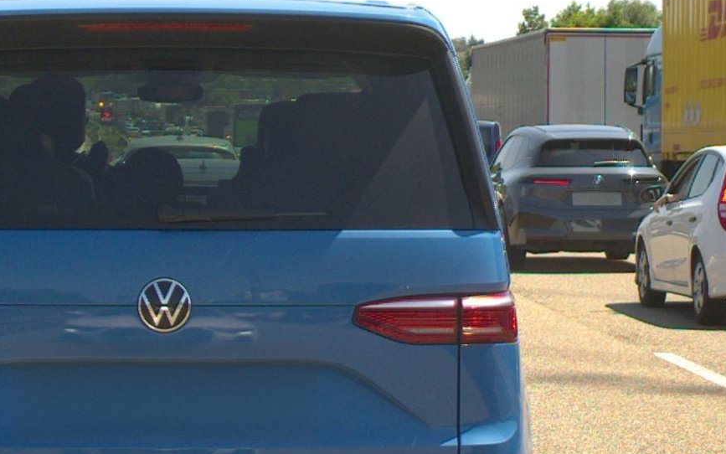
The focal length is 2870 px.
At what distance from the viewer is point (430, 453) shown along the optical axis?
7017 mm

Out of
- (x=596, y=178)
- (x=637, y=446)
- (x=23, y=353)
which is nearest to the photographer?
(x=23, y=353)

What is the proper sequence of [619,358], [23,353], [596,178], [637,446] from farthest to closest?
[596,178] > [619,358] > [637,446] > [23,353]

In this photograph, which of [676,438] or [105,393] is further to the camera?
[676,438]

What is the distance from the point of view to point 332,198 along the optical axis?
7.08 m

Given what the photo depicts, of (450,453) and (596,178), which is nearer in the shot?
(450,453)

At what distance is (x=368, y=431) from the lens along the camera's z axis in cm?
704

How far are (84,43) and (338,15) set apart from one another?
959mm

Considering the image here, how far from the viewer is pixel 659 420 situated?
51.0 ft

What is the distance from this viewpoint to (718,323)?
23.8 meters

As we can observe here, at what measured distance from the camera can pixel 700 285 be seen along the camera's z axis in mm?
24589

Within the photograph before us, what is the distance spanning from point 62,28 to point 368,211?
0.87m

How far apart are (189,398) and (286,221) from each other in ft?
1.64

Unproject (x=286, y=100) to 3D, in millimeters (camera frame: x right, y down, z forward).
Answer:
(-188, -310, 7087)

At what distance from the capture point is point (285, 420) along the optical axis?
701 cm

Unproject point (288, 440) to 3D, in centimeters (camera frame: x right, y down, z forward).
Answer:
(-18, 52, 701)

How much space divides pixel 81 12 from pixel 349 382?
4.02 ft

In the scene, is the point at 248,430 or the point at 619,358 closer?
the point at 248,430

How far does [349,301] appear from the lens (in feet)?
23.0

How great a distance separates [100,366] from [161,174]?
2.43 ft

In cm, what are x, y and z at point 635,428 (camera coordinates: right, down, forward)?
(142, 104, 1508)

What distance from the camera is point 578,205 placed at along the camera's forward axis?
32834 millimetres

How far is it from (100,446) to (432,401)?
82 centimetres
